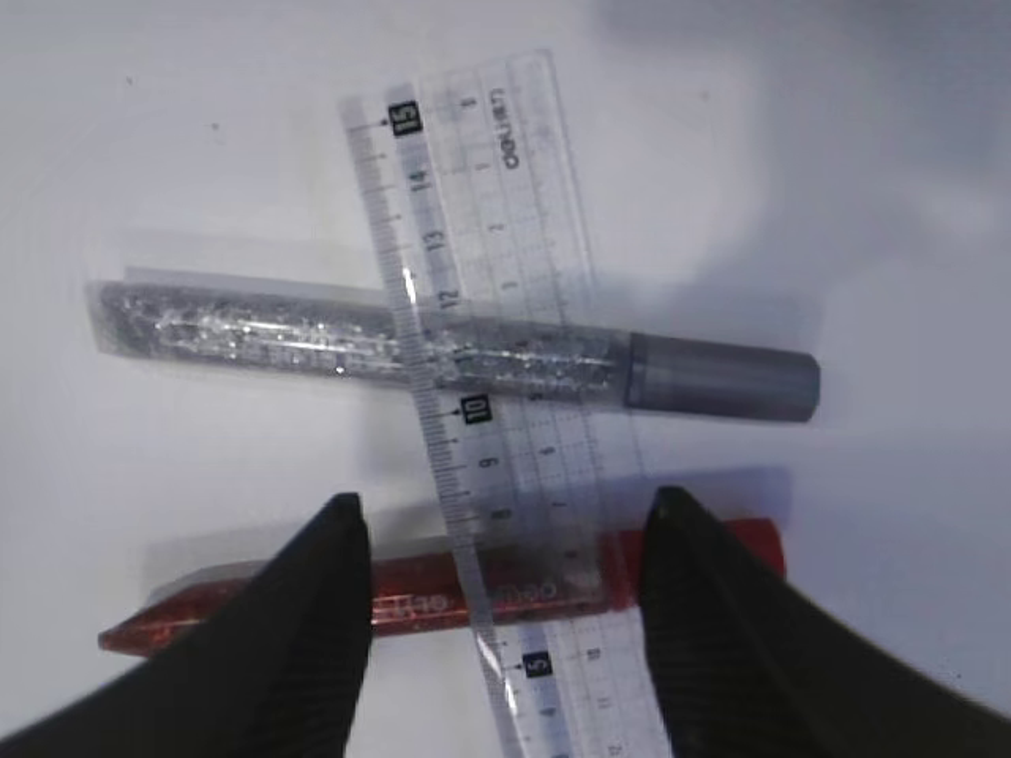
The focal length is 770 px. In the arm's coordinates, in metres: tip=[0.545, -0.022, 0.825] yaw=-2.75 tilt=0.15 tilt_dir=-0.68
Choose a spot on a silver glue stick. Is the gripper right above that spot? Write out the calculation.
Silver glue stick: pixel (444, 349)
Spot straight below the gripper: (506, 455)
Offset right in the image ≈ -0.011 m
Offset up in the image ≈ 0.020 m
Image right, in the arm's axes = (cos(yaw), sin(yaw)) = (cos(-2.75), sin(-2.75)) = (-0.924, -0.382)
Image up, in the arm's axes = (-sin(yaw), cos(yaw)) = (0.382, -0.924)
Move = offset right · image right + offset up · image up = -0.011 · (-0.924, -0.382) + 0.020 · (0.382, -0.924) = (0.018, -0.014) m
New position = tip + move = (0.545, -0.022) + (0.018, -0.014) = (0.563, -0.036) m
Distance to move = √(0.018² + (-0.014)²) = 0.023 m
Lined up (within 0.02 m)? 0.023 ≥ 0.02, so no
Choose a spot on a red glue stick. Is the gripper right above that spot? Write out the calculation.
Red glue stick: pixel (428, 592)
Spot straight below the gripper: (506, 455)
Offset right in the image ≈ -0.015 m
Offset up in the image ≈ -0.026 m
Image right, in the arm's axes = (cos(yaw), sin(yaw)) = (cos(-2.75), sin(-2.75)) = (-0.924, -0.382)
Image up, in the arm's axes = (-sin(yaw), cos(yaw)) = (0.382, -0.924)
Move = offset right · image right + offset up · image up = -0.015 · (-0.924, -0.382) + (-0.026) · (0.382, -0.924) = (0.004, 0.030) m
New position = tip + move = (0.545, -0.022) + (0.004, 0.030) = (0.549, 0.008) m
Distance to move = √(0.004² + 0.030²) = 0.030 m
Lined up (within 0.02 m)? 0.030 ≥ 0.02, so no
